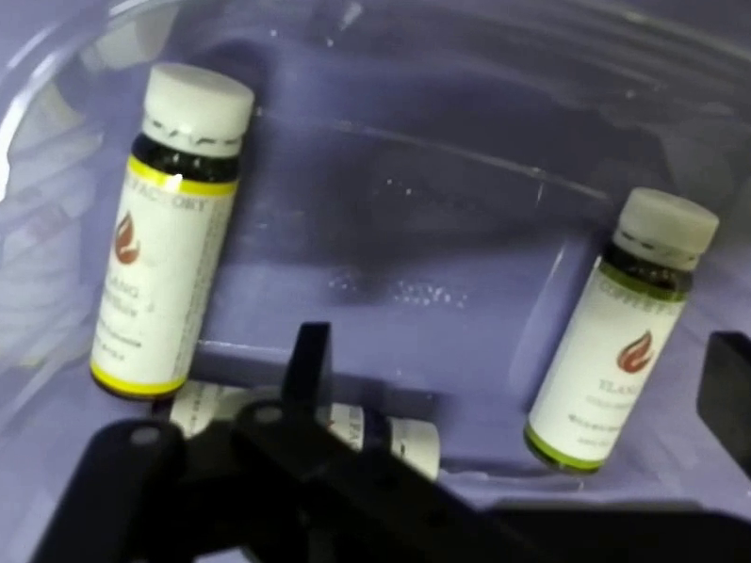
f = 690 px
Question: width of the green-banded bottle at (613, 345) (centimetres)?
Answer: 2.4 cm

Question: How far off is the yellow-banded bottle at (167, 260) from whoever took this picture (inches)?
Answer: 6.2 in

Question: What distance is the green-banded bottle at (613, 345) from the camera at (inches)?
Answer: 6.9 in

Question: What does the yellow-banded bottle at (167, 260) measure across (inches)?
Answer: 1.0 in

